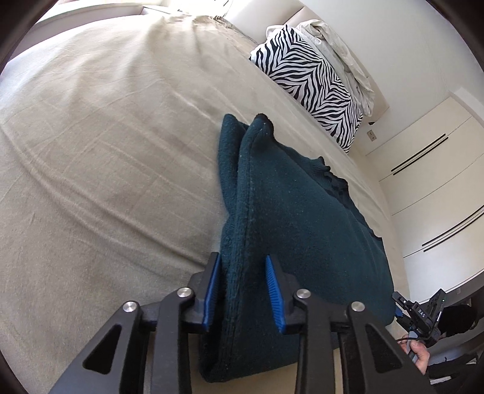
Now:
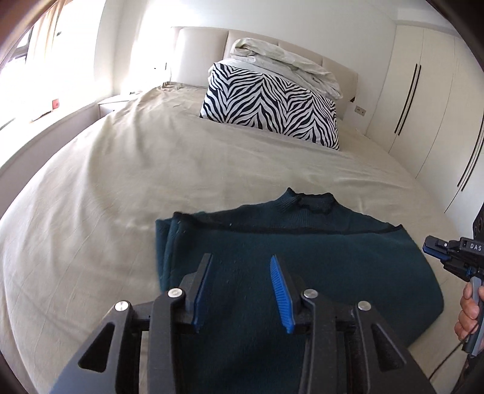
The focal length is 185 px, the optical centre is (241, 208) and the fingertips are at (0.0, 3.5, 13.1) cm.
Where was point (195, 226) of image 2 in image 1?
[270, 137]
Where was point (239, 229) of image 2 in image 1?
[295, 161]
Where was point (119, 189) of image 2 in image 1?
[177, 71]
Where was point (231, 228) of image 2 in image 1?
[290, 156]
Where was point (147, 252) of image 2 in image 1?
[208, 140]
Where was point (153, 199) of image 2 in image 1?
[214, 97]
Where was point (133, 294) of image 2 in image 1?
[184, 175]
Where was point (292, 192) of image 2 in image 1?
[323, 161]
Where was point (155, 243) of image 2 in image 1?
[218, 135]
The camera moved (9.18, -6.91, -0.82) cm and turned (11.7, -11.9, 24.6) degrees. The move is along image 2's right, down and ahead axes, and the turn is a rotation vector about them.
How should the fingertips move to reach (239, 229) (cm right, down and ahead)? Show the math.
In image 1: (295, 161)
Lens distortion: small
Corrected for the turn = (295, 161) rotated by (-11.7, 11.9, -24.6) degrees = (317, 170)
Parallax in x = 317 - 239 = 78 px
Pixels from centre = 317 - 241 = 76 px
Depth = (focal length × move right - pixels from centre × move ahead) / parallax = (185 × 9.18 - 76 × (-0.82)) / 78 = (1698.3 - (-62.32)) / 78 = 1760.62 / 78 = 22.6 cm
Right of the camera = (x - centre x) × depth / focal length = (239 - 241) × 22.6 / 185 = -0.2 cm
Down from the camera = (y - centre y) × depth / focal length = (229 - 208) × 22.6 / 185 = 2.6 cm
Offset = (right, down, depth) - fingertips = (-0.2, 2.6, 22.6) - (0.0, 3.5, 13.1) = (-0.2, -0.9, 9.5) cm
Between the fingers? no
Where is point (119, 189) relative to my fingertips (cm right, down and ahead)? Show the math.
In image 1: (177, 71)
Lens distortion: large, but it mostly cancels out here
Corrected for the turn = (177, 71) rotated by (-11.7, 11.9, -24.6) degrees = (186, 152)
Parallax in x = 186 - 119 = 67 px
Pixels from centre = 186 - 241 = -55 px
Depth = (focal length × move right - pixels from centre × move ahead) / parallax = (185 × 9.18 - (-55) × (-0.82)) / 67 = (1698.3 - 45.1) / 67 = 1653.2 / 67 = 24.7 cm
Right of the camera ≈ -19.4 cm
Down from the camera ≈ -3.0 cm
Offset = (right, down, depth) - fingertips = (-19.4, -3.0, 24.7) - (0.0, 3.5, 13.1) = (-19.4, -6.5, 11.6) cm
Between the fingers? no
